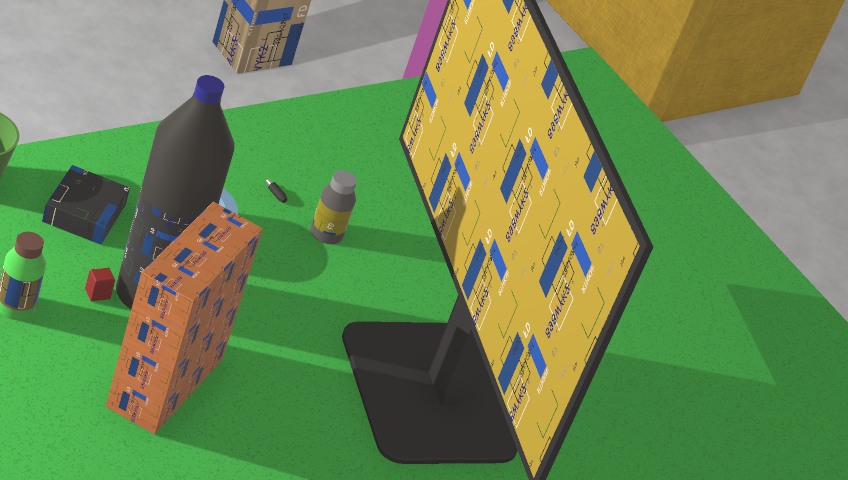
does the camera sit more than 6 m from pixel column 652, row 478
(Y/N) N
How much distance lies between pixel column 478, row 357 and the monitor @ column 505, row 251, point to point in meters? 0.19 m
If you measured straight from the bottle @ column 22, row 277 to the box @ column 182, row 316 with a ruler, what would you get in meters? 0.24 m
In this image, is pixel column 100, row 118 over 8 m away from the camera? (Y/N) N
